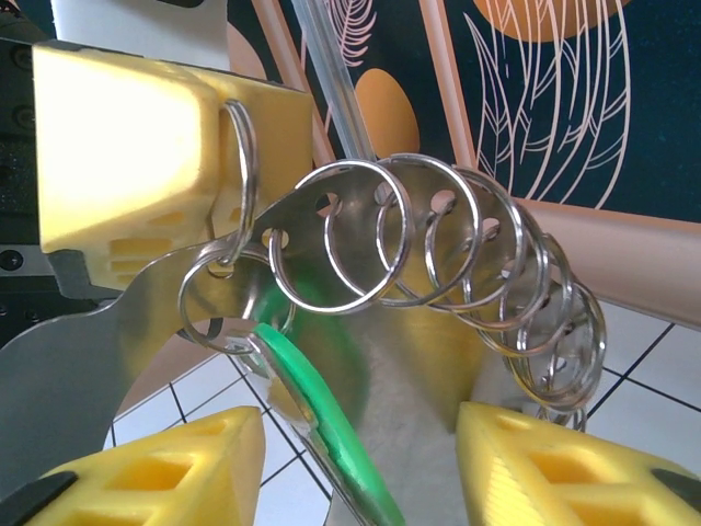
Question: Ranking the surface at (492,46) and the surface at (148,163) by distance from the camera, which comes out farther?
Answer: The surface at (492,46).

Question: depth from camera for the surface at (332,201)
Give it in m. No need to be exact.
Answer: 0.08 m.

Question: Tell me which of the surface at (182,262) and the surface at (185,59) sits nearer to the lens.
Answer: The surface at (182,262).

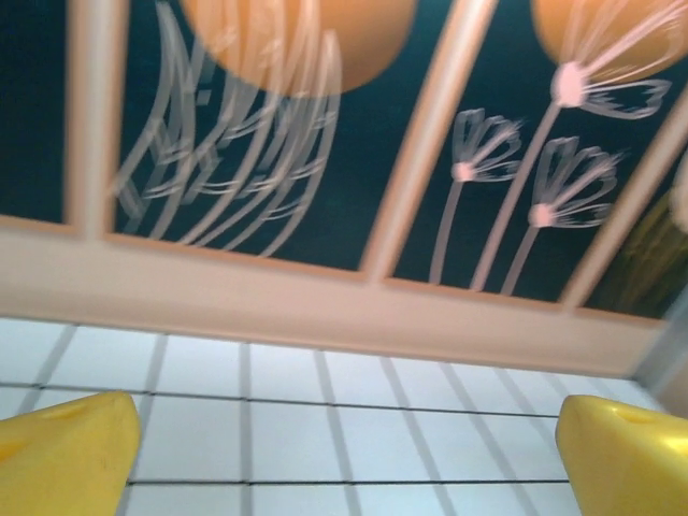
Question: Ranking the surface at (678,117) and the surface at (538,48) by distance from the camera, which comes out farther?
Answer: The surface at (678,117).

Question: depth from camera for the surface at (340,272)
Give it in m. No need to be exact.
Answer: 0.57 m.

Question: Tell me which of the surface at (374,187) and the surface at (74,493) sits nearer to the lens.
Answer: The surface at (74,493).

